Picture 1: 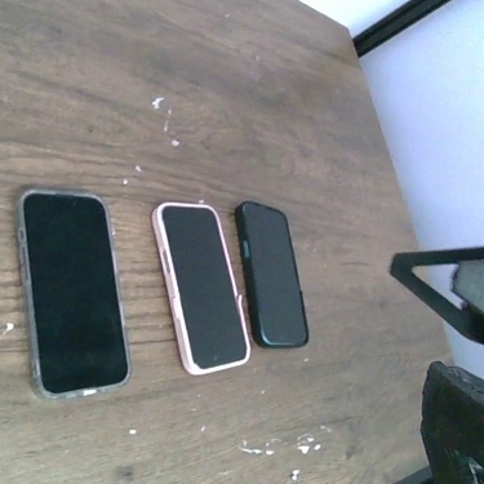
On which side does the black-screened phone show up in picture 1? Left
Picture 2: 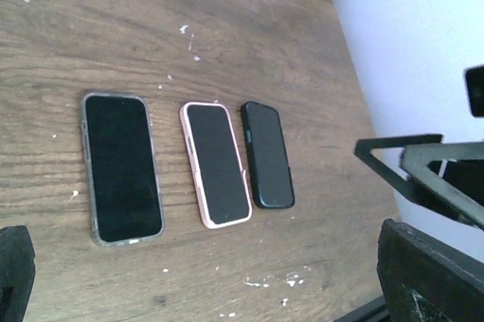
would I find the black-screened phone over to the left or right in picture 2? Left
